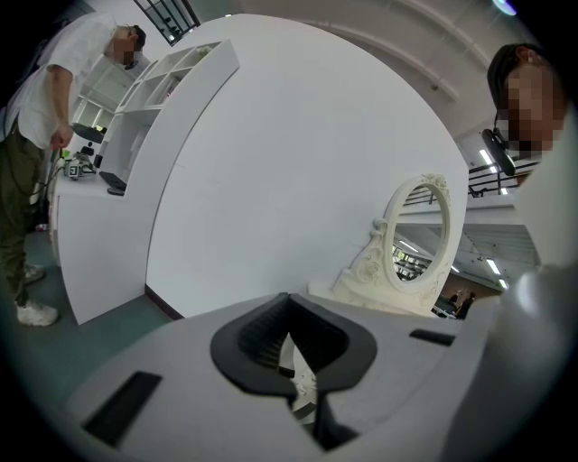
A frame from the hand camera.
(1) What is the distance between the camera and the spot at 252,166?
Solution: 63.3 cm.
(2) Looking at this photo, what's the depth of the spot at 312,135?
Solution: 60.8 cm.
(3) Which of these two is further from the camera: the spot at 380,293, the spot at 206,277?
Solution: The spot at 206,277.
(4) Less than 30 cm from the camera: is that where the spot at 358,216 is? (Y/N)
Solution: N.
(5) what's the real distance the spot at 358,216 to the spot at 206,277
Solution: 87.2 cm.
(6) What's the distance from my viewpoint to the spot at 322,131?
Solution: 60.3 cm.
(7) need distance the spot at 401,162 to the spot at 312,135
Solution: 53.0 cm.
